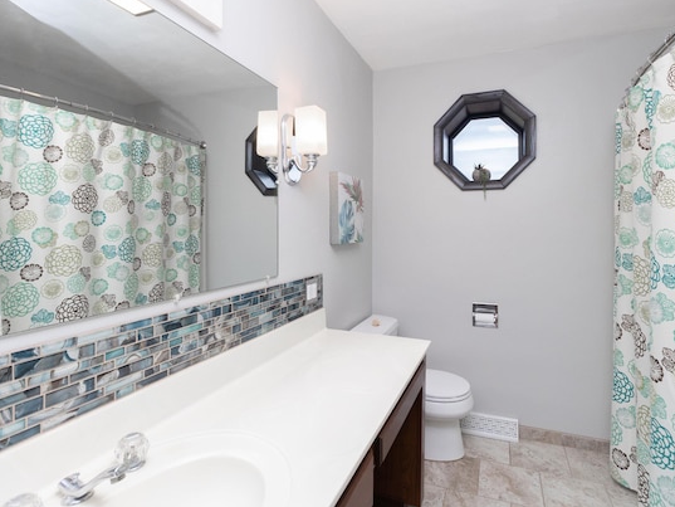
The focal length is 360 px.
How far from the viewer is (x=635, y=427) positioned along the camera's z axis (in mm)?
1700

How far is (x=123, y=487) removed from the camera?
29.1 inches

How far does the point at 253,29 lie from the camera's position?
4.43 ft

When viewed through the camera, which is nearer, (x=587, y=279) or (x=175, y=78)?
(x=175, y=78)

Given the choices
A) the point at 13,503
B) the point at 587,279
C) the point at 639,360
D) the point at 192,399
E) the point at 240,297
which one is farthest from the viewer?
the point at 587,279

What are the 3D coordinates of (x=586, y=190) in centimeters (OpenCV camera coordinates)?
(147, -37, 204)

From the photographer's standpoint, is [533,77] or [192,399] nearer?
[192,399]

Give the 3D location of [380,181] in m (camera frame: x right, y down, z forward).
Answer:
(0.31, -0.51, 2.54)

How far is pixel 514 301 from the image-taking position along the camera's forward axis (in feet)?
7.26

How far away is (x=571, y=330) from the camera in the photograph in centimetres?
209

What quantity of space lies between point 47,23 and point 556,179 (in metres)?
2.33

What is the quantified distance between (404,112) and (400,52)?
370 millimetres

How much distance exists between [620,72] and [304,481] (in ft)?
8.41

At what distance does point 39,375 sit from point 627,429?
236cm

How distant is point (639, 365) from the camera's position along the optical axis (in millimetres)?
1585

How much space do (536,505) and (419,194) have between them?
183 centimetres

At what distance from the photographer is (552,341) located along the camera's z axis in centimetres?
213

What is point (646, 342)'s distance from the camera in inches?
60.1

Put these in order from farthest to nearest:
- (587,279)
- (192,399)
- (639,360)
(587,279) > (639,360) > (192,399)

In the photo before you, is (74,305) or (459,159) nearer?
(74,305)

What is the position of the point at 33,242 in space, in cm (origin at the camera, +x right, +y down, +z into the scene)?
(-61, -2, 78)

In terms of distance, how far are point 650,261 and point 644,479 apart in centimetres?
98

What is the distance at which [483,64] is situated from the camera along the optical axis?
2244 millimetres
